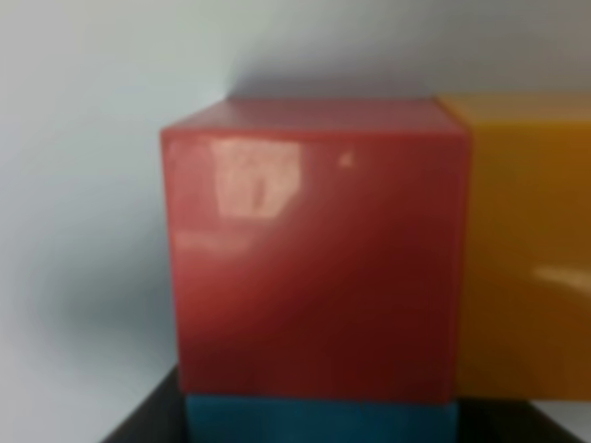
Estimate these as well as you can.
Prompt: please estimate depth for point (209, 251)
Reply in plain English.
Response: The distance between the lens and point (209, 251) is 81 mm.

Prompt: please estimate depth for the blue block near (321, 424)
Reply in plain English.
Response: The distance between the lens and the blue block near (321, 424) is 88 mm.

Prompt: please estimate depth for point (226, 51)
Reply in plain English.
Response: The distance between the lens and point (226, 51) is 108 mm.

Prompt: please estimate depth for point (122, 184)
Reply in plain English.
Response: The distance between the lens and point (122, 184) is 117 mm.

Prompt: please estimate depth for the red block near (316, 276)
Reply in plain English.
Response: The distance between the lens and the red block near (316, 276) is 81 mm.

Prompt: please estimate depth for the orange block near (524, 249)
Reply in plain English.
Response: The distance between the lens and the orange block near (524, 249) is 80 mm.

